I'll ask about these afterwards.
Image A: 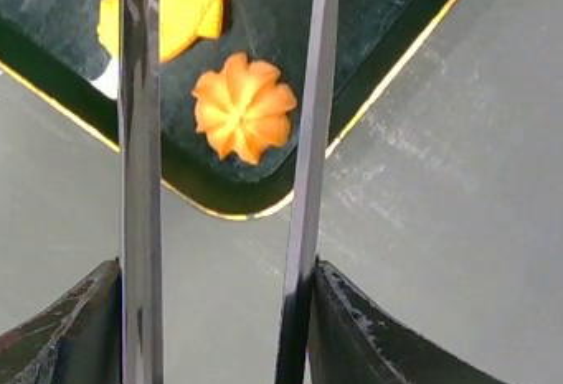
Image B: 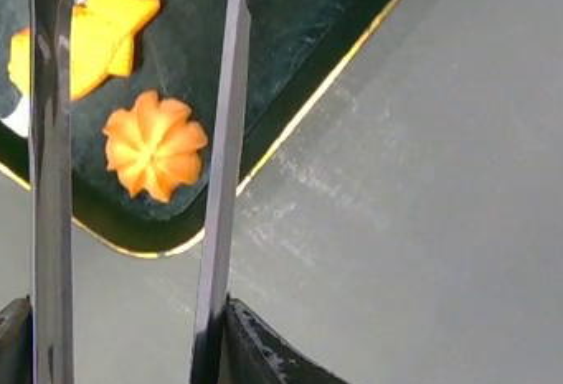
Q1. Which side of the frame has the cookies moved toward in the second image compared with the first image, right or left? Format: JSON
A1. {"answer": "left"}

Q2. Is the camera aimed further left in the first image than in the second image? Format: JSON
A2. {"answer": "yes"}

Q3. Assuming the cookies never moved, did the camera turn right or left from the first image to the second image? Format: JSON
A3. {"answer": "right"}

